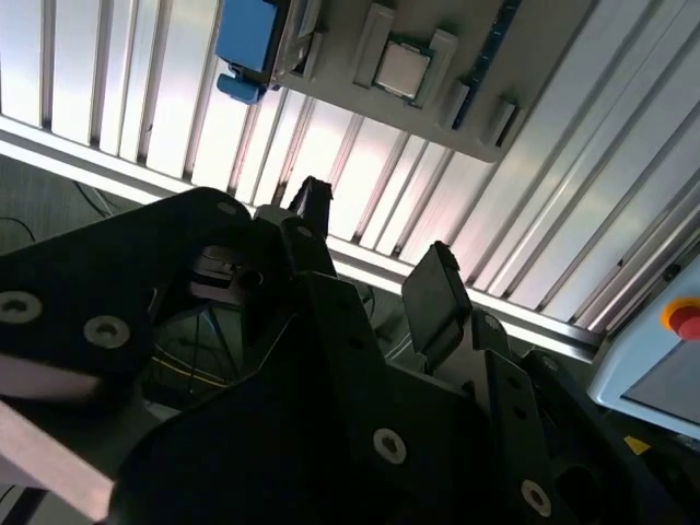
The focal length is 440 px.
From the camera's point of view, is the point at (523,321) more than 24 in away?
Nope
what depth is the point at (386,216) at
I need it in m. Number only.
0.390
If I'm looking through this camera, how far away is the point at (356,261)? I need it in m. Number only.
0.419
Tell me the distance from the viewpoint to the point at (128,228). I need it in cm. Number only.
8.5
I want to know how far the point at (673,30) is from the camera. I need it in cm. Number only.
30.6
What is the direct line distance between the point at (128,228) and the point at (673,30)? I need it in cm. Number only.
38.6
